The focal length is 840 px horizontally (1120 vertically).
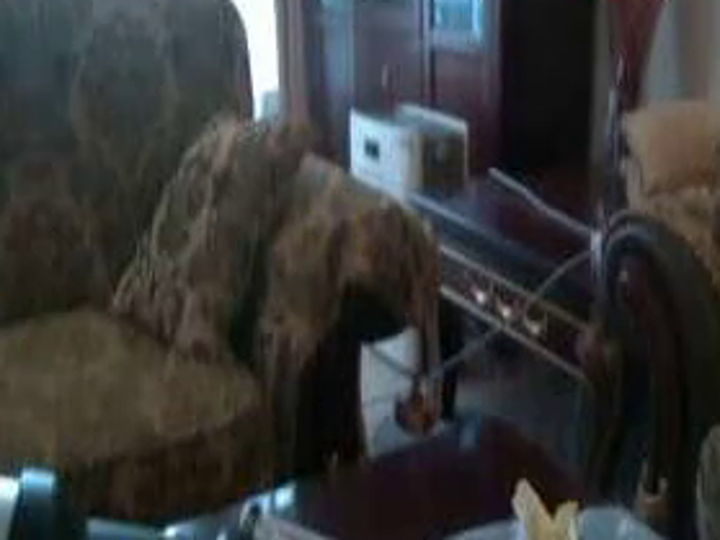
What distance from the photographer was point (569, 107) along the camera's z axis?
2857 mm

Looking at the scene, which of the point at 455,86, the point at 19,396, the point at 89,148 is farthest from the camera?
the point at 455,86

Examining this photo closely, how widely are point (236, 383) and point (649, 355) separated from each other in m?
0.76

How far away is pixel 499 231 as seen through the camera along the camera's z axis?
2202mm

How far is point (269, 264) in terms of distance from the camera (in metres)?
1.65

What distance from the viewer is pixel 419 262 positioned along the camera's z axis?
162.2 centimetres

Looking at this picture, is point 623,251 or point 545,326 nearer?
point 623,251

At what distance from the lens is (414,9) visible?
3182 millimetres

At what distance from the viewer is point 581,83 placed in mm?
2864

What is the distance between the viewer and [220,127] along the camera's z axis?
178.2 cm

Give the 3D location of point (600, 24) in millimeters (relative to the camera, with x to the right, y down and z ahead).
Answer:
(831, -639, 2844)

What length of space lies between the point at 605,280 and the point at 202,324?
78.2 cm

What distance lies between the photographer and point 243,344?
65.15 inches

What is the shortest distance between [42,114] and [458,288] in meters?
1.01

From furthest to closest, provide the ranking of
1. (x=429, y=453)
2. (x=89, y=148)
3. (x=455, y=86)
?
(x=455, y=86) > (x=89, y=148) > (x=429, y=453)

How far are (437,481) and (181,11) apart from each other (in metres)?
1.21

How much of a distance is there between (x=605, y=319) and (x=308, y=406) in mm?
616

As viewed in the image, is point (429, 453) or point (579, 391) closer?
point (429, 453)

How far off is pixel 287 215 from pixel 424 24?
1602 millimetres

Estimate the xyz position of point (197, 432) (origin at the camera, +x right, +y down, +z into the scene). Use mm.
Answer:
(-262, 202, 1442)

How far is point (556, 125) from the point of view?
2.85 m

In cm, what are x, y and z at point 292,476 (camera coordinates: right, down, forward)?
(-11.8, 28.5, 158.1)

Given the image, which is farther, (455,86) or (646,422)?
(455,86)
